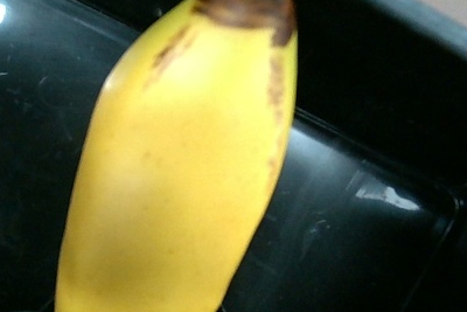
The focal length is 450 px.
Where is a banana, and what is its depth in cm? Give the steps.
Position in the image: (178, 208)
Endpoints: (79, 167), (263, 216)
Apparent span = √((263 − 79)² + (216 − 167)²) = 190 px
True span ≈ 4.0 cm
Distance = focal length × true span ÷ apparent span = 450 × 4.0 ÷ 190 = 9.5 cm
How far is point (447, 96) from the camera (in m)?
0.104
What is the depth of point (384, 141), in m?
0.158
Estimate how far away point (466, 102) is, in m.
0.102
